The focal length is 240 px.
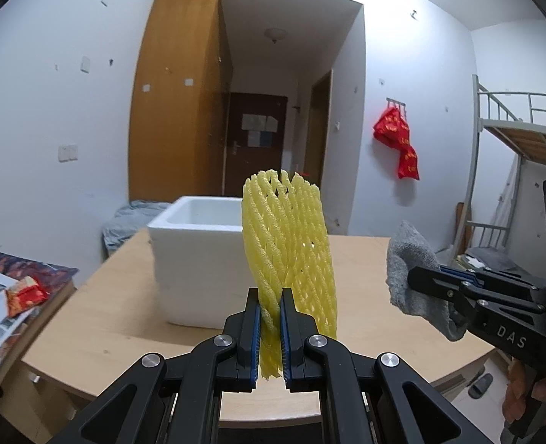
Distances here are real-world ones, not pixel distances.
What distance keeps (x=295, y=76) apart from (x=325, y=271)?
4.600 metres

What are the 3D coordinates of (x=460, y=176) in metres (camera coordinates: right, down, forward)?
(1.999, -0.517, 1.883)

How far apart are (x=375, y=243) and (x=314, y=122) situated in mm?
2704

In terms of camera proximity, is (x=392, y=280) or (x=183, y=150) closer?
(x=392, y=280)

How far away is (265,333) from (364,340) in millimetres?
290

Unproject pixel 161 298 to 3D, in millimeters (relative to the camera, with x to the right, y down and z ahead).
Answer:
(-161, 109, 299)

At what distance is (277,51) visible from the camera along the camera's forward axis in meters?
2.852

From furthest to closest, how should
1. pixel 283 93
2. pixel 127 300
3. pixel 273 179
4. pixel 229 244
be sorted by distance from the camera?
1. pixel 283 93
2. pixel 127 300
3. pixel 229 244
4. pixel 273 179

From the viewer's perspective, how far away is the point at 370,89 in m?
1.567

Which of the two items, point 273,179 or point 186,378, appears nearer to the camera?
point 186,378

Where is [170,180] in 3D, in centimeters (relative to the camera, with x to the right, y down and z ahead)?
(-80.7, -33.2, 172.2)

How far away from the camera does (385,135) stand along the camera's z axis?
5.275 ft

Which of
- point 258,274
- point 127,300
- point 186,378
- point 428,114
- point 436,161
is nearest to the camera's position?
point 186,378

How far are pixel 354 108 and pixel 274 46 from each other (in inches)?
73.69

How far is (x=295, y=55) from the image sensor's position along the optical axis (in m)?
2.909

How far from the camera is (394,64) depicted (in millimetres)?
1501

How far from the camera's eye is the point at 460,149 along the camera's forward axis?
5.884ft

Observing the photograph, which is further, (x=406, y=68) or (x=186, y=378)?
(x=406, y=68)

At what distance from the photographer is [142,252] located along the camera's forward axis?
1.757 feet

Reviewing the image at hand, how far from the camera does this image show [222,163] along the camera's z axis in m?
3.788

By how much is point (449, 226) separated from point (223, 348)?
109.40 inches

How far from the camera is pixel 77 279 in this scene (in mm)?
987

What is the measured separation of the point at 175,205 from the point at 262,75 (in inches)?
169.64
